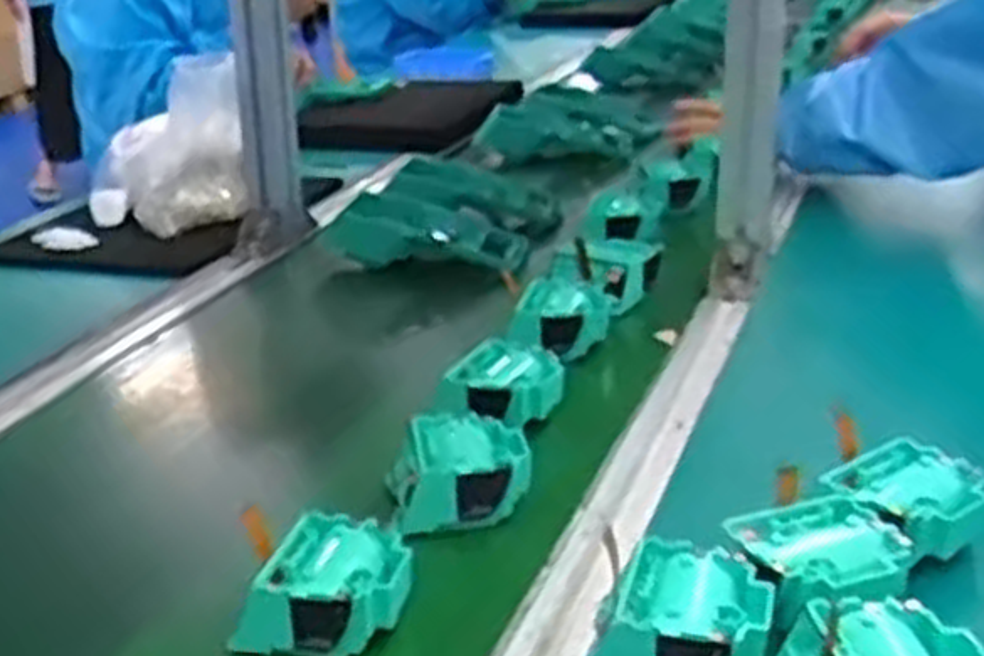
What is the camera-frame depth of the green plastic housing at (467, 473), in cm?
73.5
